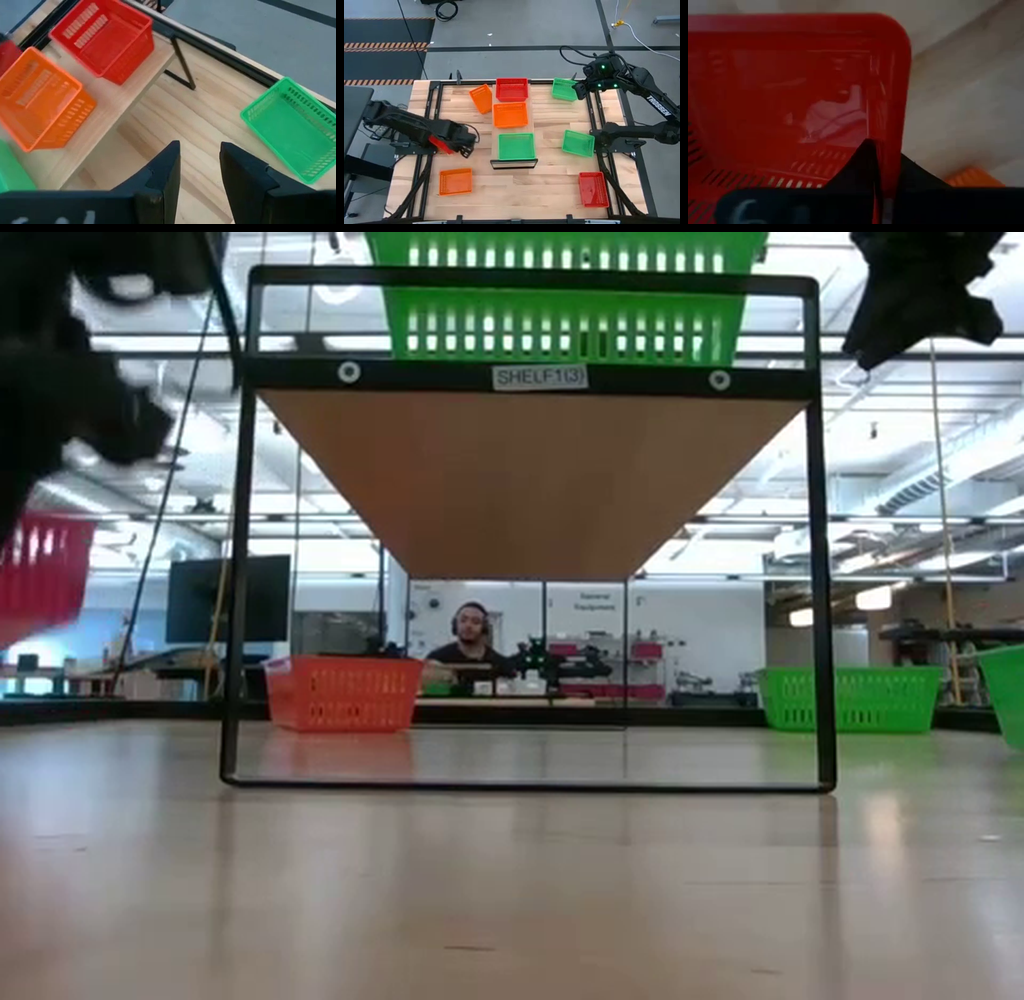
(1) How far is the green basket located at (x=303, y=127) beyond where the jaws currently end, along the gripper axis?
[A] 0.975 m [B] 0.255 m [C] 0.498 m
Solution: [B] 0.255 m
